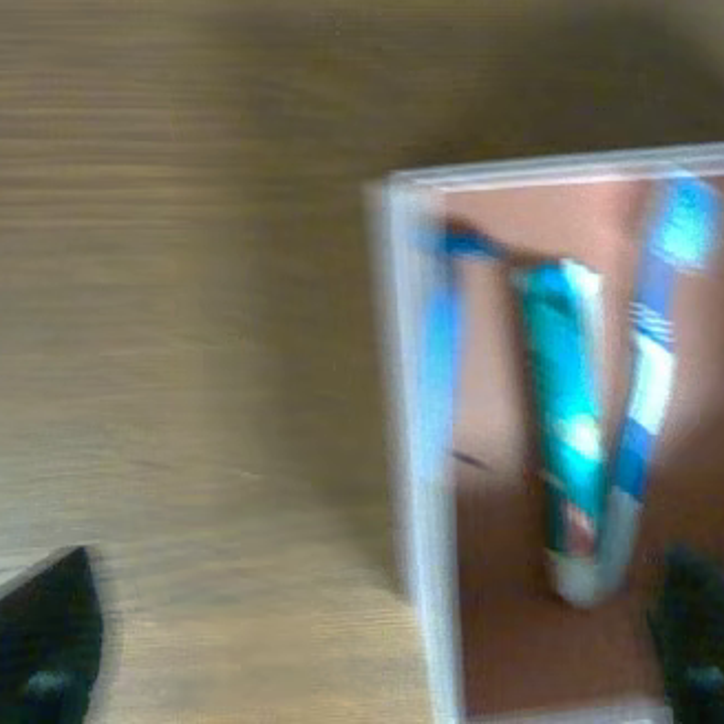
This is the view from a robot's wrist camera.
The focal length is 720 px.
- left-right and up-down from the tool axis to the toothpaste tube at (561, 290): 7.6 cm right and 4.7 cm down.
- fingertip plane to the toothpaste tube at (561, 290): 21.0 cm.
